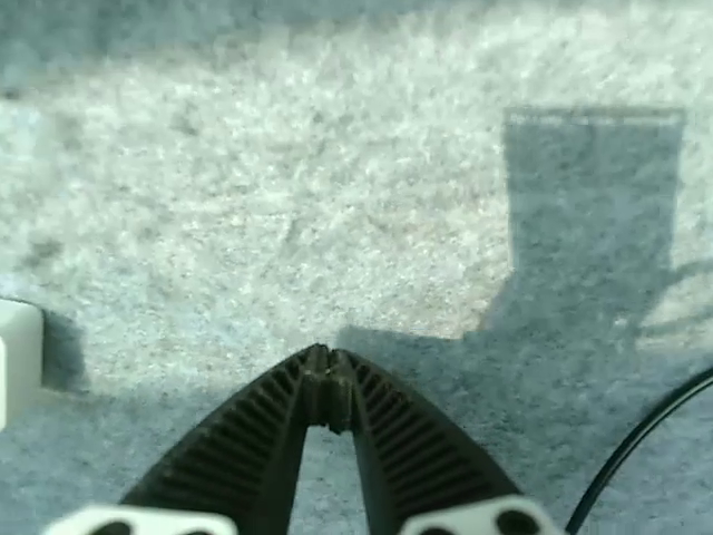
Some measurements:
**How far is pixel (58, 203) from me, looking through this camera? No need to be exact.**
12 cm

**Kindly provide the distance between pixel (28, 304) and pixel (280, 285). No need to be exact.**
7 cm

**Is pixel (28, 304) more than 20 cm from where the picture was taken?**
nope

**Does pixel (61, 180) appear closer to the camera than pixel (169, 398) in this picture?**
yep

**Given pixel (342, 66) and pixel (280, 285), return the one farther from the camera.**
pixel (280, 285)

